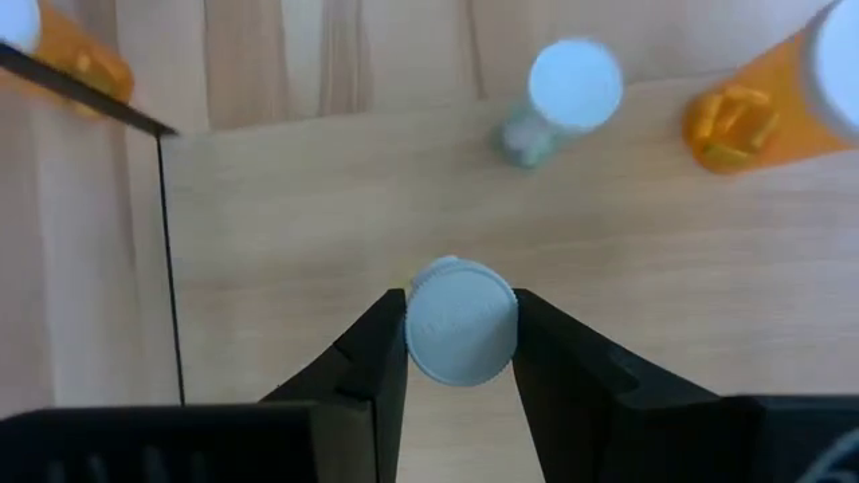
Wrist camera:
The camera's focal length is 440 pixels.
Query: Could you tell me the width of the white cap near (577, 78)? [cm] Answer in JSON.
Result: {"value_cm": 2.6}
